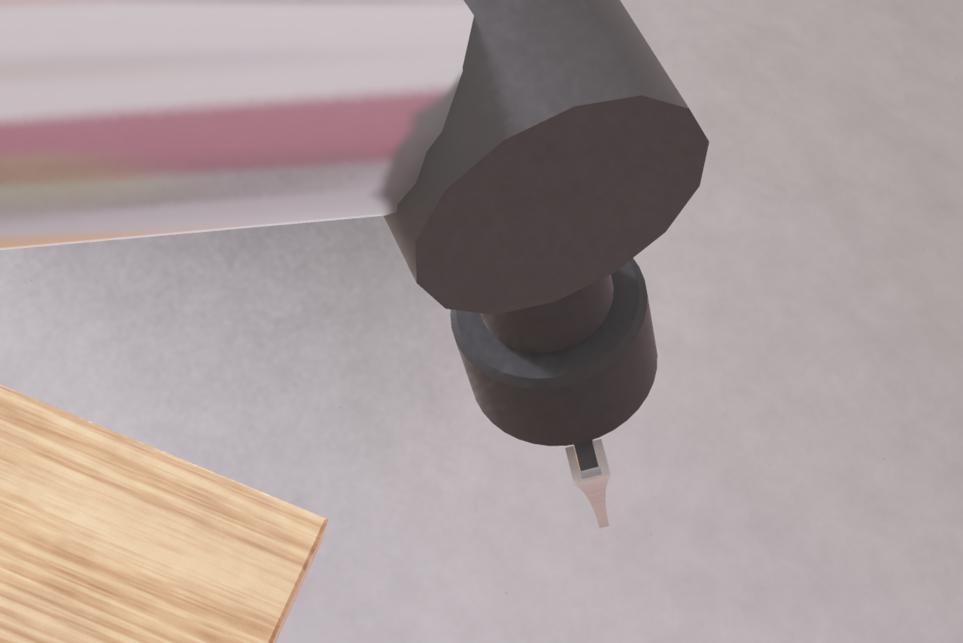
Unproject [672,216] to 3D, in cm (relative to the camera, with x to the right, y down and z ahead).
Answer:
(6.3, -3.5, 55.1)

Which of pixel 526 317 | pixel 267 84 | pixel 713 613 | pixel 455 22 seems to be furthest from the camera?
pixel 713 613

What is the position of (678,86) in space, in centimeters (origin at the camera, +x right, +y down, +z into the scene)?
(28.1, -33.4, 237.1)

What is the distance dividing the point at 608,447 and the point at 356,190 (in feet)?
4.88

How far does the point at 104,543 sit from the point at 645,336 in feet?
1.17

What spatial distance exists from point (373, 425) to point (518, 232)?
138.7 centimetres

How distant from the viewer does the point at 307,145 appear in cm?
46.5

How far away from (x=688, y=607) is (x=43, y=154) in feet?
4.96

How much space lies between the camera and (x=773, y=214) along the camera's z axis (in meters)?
2.26

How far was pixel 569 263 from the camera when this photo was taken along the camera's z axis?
0.55m

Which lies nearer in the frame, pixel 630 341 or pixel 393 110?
pixel 393 110

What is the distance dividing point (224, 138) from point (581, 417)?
24.3 cm

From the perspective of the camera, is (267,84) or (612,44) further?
(612,44)

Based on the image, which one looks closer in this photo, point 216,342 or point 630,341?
point 630,341

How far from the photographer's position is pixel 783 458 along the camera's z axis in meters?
2.00

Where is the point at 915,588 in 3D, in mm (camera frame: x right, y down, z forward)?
(502, 309, 1934)

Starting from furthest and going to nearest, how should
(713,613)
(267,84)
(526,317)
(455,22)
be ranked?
(713,613), (526,317), (455,22), (267,84)

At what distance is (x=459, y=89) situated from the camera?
0.49 m

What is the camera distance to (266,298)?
6.456ft

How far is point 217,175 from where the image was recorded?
0.45 meters

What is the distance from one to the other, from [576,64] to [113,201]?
5.58 inches

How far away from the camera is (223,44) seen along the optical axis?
1.468ft

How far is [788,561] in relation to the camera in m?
1.92
